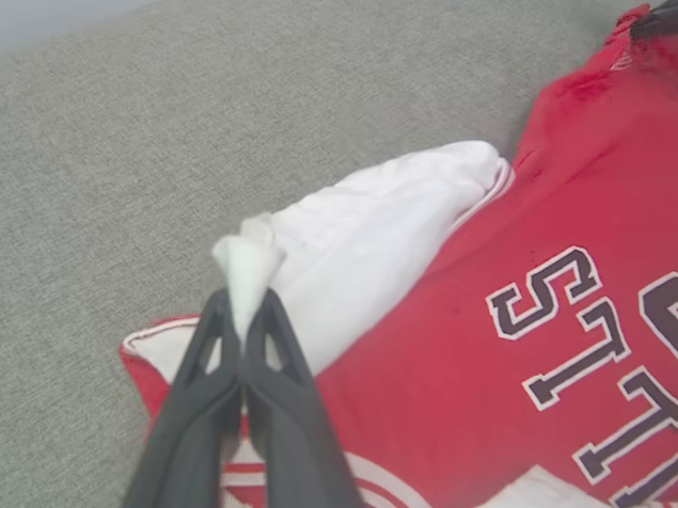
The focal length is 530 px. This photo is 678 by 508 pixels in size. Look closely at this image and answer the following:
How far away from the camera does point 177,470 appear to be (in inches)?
2.45

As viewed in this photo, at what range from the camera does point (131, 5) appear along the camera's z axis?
512 millimetres

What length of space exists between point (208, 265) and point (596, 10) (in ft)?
1.21

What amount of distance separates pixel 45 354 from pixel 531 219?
24.0cm

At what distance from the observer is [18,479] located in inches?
6.77

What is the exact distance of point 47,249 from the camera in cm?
22.5

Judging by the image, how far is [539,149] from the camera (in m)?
0.31

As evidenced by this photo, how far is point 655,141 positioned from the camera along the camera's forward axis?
337 mm

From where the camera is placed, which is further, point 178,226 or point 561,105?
point 561,105

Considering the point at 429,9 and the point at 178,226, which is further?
the point at 429,9

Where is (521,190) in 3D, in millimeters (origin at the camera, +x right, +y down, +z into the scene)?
(95, -34, 289)

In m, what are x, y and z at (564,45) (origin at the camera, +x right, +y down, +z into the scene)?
(0.155, -0.145, 0.384)

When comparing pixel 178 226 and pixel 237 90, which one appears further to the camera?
pixel 237 90

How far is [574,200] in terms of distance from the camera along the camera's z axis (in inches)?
11.69

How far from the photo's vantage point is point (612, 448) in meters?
0.23

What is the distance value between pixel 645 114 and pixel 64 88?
35.7cm

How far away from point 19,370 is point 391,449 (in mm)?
149
